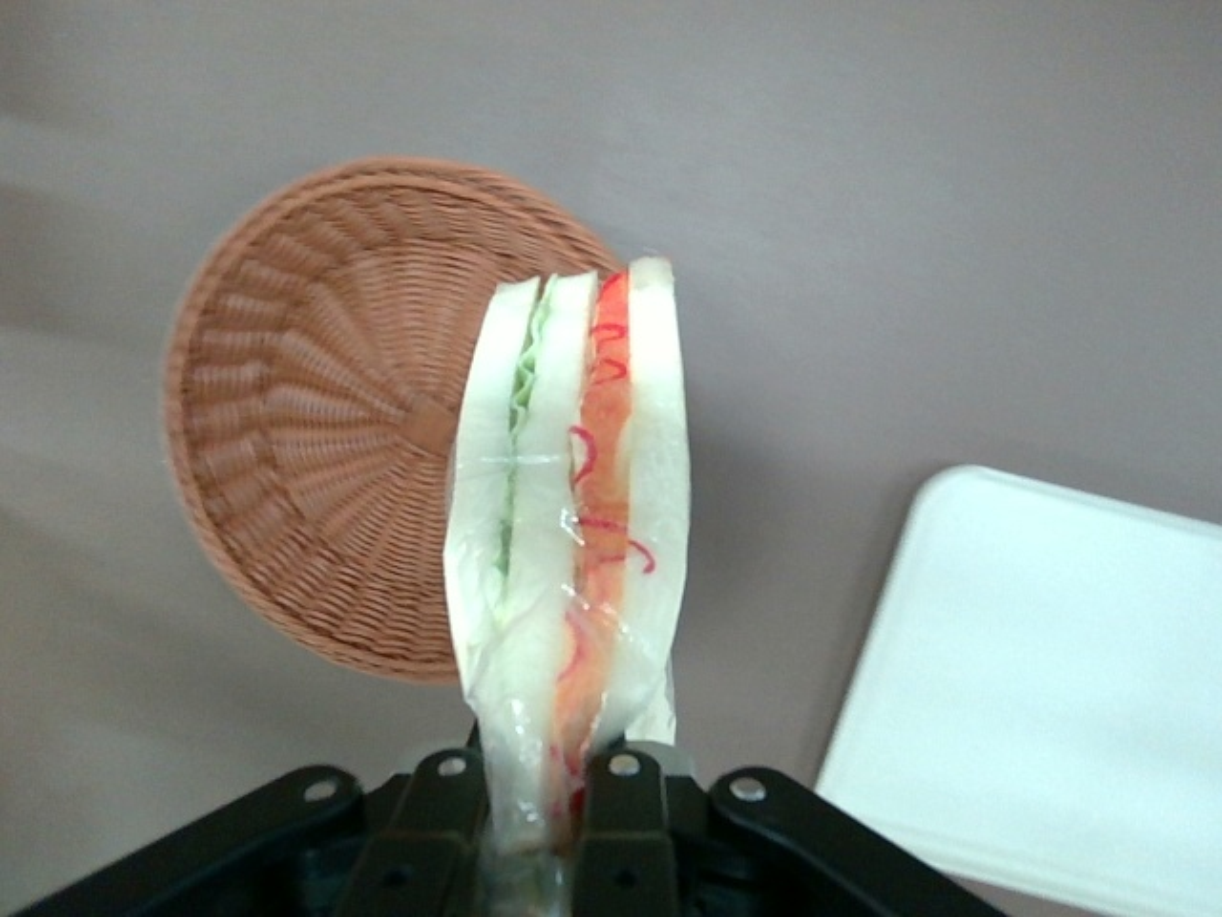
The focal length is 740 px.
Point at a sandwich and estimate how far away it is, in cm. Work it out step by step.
Location: (569, 554)
Opposite edges: (445, 578), (681, 592)
Apparent size = √((681 − 445)² + (592 − 578)²) = 236 px
True size ≈ 4.5 cm
Distance = focal length × true size / apparent size = 740 × 4.5 / 236 = 14.1 cm
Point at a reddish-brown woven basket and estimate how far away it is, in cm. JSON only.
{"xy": [316, 488], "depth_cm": 46.5}
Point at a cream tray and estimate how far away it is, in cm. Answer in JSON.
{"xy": [1041, 698], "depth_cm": 47.0}
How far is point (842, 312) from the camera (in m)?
0.43
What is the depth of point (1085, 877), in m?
0.49
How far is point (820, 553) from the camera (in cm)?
46.3
